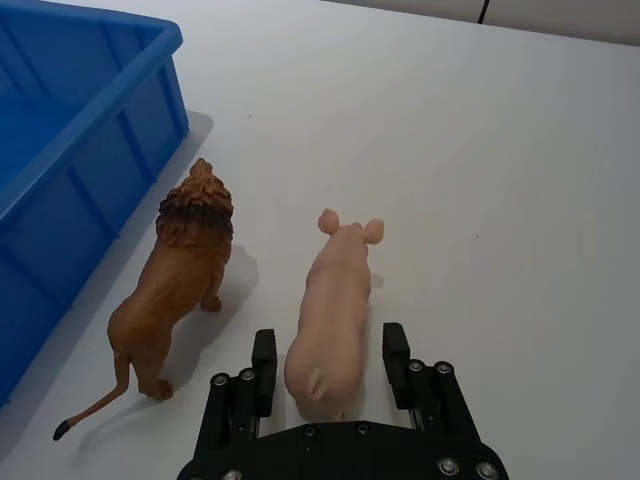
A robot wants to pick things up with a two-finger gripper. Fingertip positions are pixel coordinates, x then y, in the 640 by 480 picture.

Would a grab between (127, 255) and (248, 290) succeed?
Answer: Yes

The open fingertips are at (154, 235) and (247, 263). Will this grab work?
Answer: Yes

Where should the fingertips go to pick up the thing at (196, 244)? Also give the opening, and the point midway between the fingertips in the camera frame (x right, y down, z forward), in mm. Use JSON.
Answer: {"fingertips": [[126, 294], [219, 331]], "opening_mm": 47, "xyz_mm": [-64, 31, 171]}

